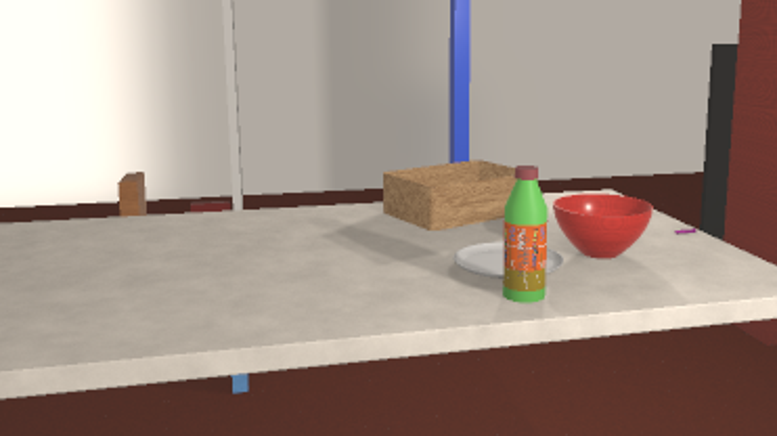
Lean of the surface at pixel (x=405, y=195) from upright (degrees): 0
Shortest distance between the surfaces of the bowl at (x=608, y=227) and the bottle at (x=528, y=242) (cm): 13
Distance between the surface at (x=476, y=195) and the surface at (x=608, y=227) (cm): 31
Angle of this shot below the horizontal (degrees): 14
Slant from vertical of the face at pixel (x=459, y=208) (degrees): 0
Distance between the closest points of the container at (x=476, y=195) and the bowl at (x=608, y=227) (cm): 18
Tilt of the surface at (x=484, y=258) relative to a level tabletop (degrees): 3
